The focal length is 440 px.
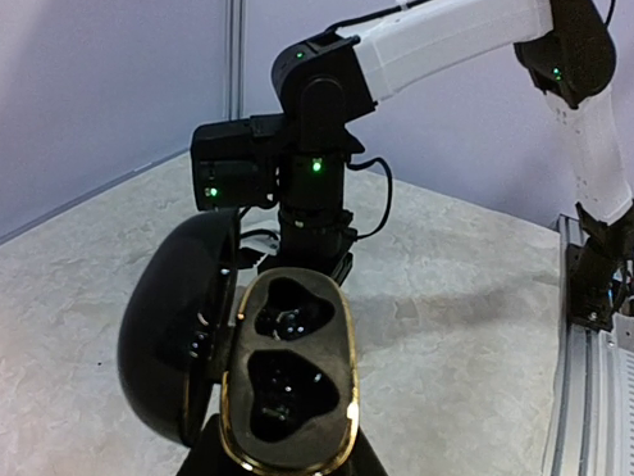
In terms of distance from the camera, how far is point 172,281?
0.07 metres

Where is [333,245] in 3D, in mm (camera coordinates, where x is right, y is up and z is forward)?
(15, -7, 387)

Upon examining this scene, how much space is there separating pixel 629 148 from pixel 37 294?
93.0cm

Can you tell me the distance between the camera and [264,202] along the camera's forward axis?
348mm

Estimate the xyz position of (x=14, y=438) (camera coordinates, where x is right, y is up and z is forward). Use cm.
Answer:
(-25.9, -18.2, 29.2)

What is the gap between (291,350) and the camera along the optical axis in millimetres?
78

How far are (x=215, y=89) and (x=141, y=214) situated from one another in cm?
40.6

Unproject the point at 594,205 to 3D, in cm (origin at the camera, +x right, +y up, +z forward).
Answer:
(33.3, 3.2, 45.0)

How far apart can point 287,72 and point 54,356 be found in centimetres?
35.2

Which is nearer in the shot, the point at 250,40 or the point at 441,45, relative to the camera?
the point at 441,45

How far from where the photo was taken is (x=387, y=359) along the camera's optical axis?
434 mm

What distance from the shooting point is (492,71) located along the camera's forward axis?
686 mm

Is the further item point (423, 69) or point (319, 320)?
point (423, 69)

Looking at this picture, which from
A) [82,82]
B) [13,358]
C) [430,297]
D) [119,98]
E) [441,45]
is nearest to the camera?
[441,45]

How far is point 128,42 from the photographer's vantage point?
637mm

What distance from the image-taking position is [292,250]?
38.4 centimetres

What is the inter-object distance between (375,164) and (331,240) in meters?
0.50

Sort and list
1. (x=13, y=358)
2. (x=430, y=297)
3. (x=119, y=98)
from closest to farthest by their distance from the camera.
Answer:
(x=13, y=358) < (x=430, y=297) < (x=119, y=98)

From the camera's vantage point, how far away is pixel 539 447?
0.35 m

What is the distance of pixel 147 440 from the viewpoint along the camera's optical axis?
32.3 cm

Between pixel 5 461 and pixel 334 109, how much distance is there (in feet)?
1.30

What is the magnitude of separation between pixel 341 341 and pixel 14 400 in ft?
1.30

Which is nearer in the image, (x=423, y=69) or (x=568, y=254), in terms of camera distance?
(x=423, y=69)
